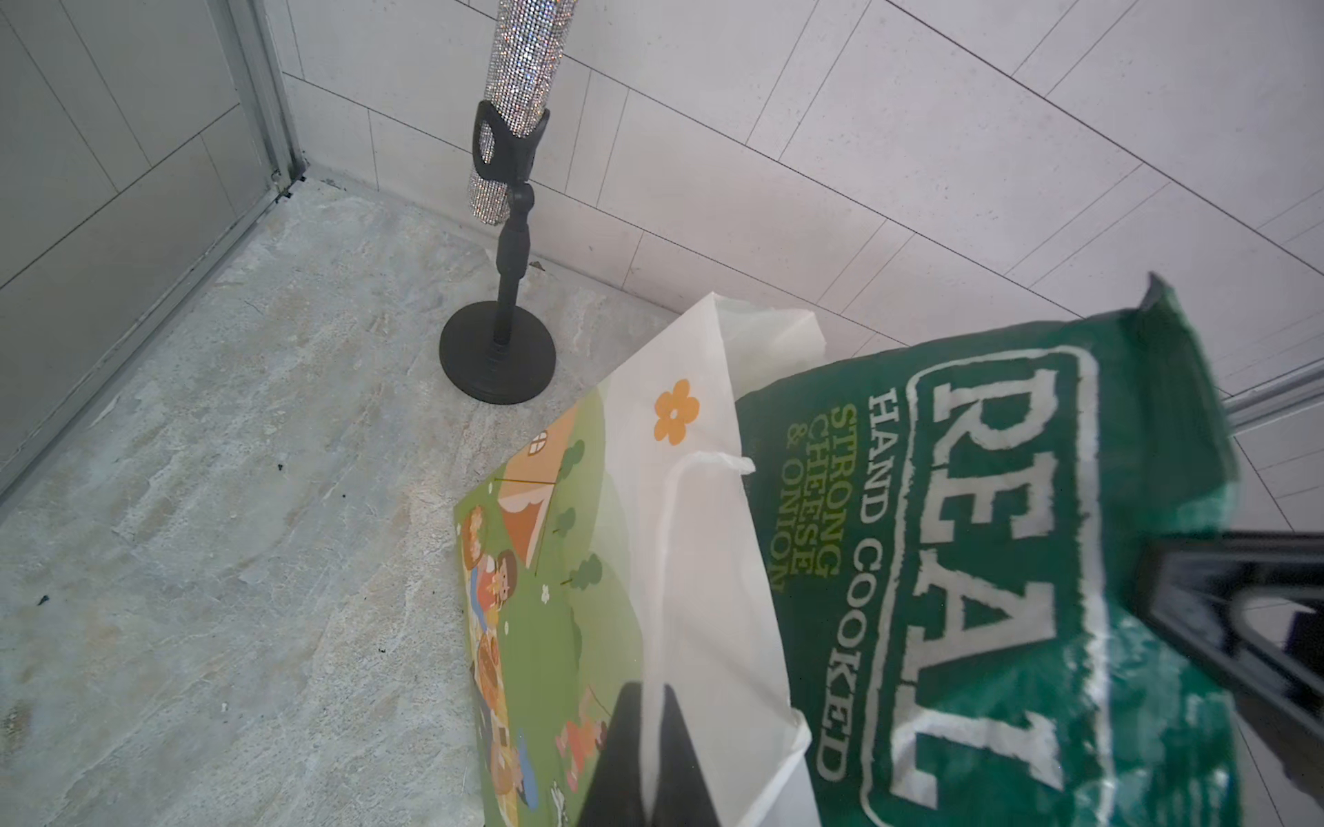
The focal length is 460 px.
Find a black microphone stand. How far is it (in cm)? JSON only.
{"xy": [498, 349], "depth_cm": 45.9}
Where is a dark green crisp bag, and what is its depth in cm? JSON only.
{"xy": [967, 480], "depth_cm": 10.7}
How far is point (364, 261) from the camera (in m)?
0.468
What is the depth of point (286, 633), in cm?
31.4
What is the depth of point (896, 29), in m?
0.380
